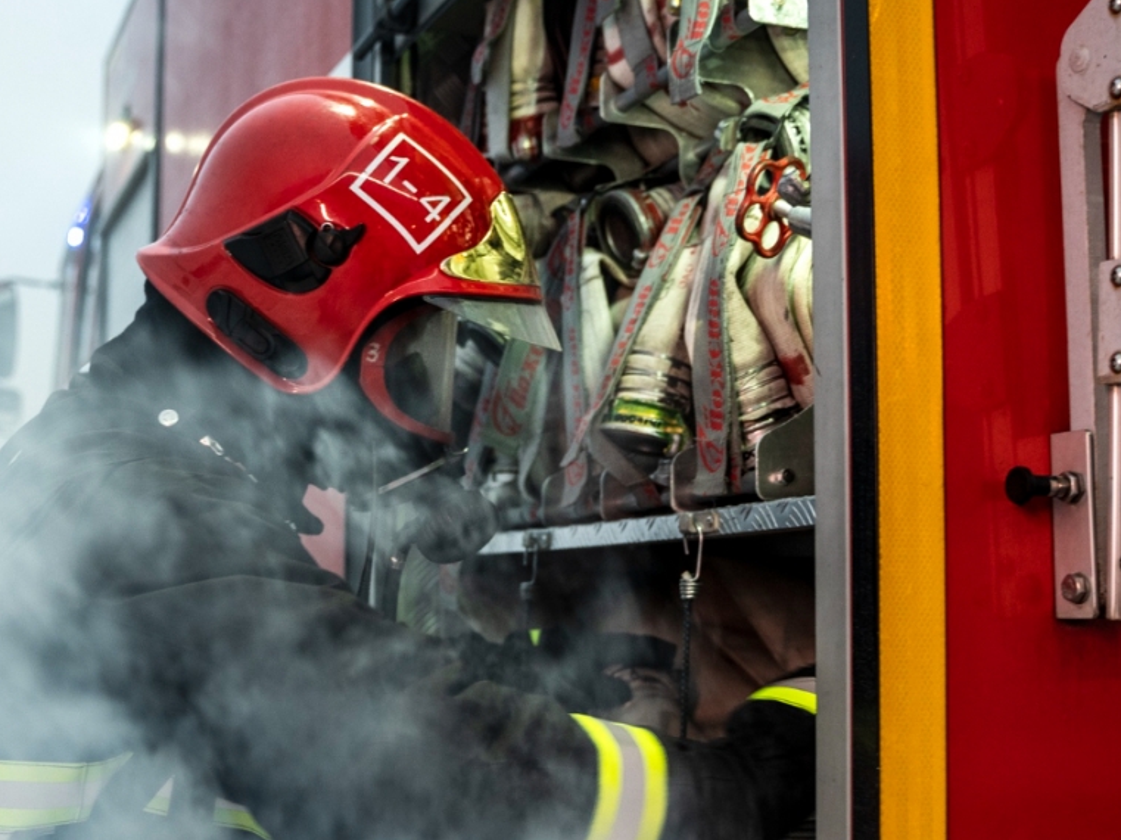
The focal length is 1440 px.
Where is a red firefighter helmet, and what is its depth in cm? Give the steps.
Position in the image: (348, 245)
Endpoints: (186, 196), (545, 313)
Apparent span = sqrt((545 - 186)^2 + (313 - 196)^2) = 378 px
True span ≈ 32.2 cm
Depth = focal length * true span / apparent span = 1440 * 32.2 / 378 = 122.7 cm
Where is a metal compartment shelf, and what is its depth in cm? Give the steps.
Position in the image: (660, 528)
Endpoints: (482, 550), (815, 513)
Apparent span = sqrt((815 - 482)^2 + (550 - 513)^2) = 335 px
True span ≈ 29.3 cm
Depth = focal length * true span / apparent span = 1440 * 29.3 / 335 = 125.9 cm
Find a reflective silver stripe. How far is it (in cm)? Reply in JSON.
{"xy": [620, 814], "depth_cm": 93.0}
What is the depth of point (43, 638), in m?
0.974
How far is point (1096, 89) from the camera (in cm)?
83.6
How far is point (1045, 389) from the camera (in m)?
0.849
